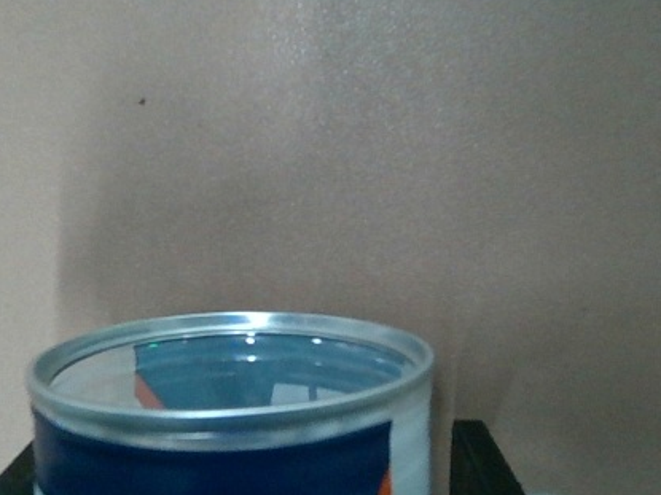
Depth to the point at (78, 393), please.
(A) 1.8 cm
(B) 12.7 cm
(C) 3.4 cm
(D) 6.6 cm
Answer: B
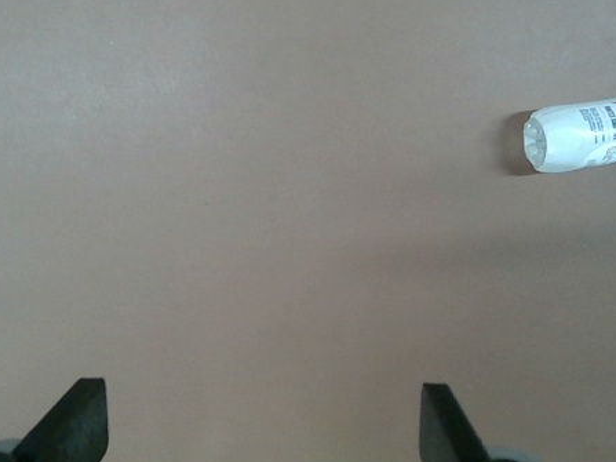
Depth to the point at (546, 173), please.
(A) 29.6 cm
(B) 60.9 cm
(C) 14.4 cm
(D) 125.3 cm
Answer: B
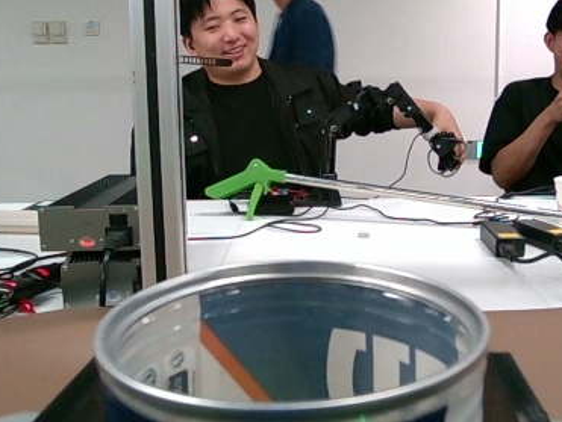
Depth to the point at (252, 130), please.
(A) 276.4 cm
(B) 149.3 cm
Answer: B
